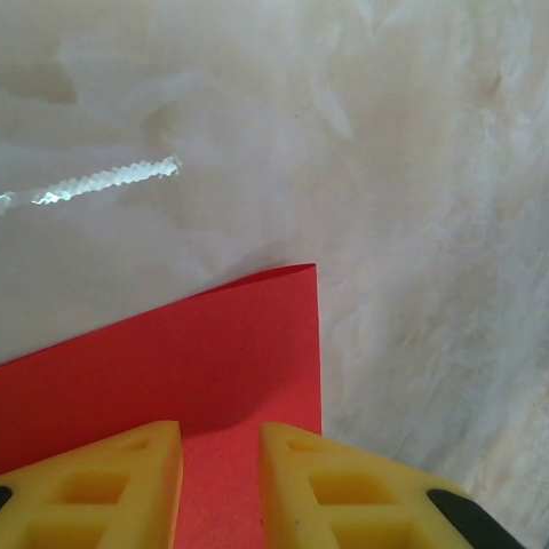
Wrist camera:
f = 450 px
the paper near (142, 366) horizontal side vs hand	Left
